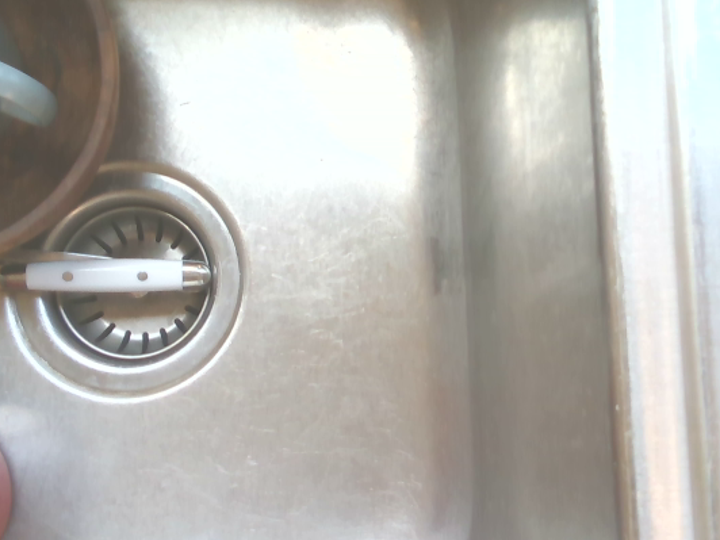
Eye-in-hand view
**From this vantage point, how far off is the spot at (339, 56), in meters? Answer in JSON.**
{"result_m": 0.417}

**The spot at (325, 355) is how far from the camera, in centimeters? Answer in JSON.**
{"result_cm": 40.5}

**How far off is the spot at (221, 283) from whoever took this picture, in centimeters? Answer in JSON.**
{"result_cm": 40.6}

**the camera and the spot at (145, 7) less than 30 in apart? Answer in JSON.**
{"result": true}

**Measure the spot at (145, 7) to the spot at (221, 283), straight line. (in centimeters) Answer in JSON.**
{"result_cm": 14.5}

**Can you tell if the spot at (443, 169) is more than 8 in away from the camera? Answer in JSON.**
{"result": true}

